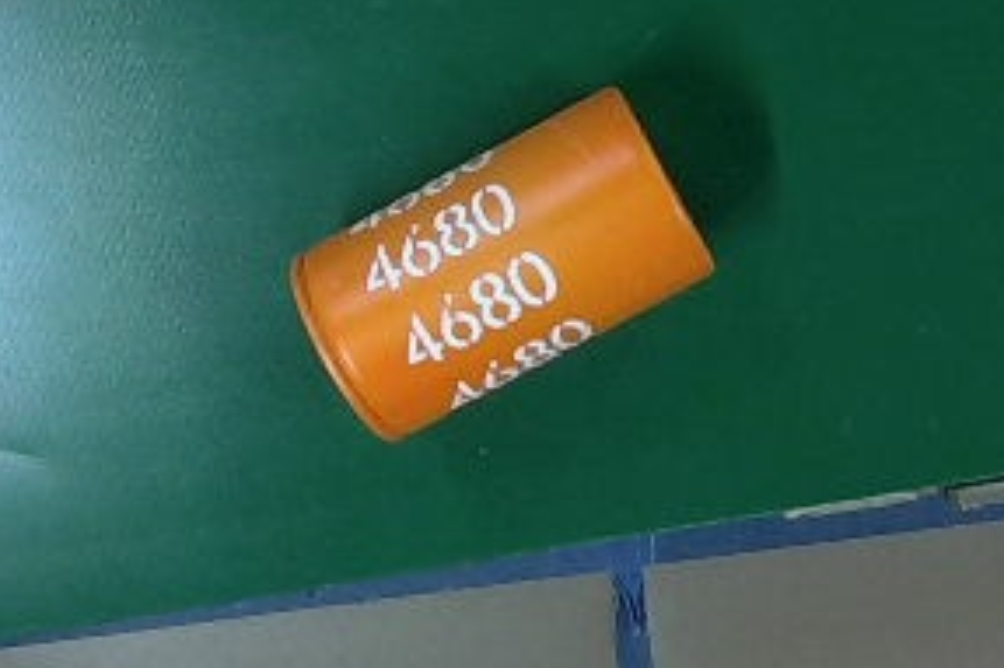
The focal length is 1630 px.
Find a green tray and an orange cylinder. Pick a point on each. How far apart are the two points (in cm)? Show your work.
Green tray: pixel (921, 64), depth ≈ 36.9 cm
Orange cylinder: pixel (550, 239), depth ≈ 33.9 cm
Gap across the image ≈ 9.3 cm
Depth gap = 36.9 - 33.9 = 3.0 cm
Total distance = √(gap across the image² + depth gap²) = √(9.3² + 3.0²) = 9.8 cm
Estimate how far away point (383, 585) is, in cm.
46.3
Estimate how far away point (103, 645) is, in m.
0.46
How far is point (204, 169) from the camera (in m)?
0.37
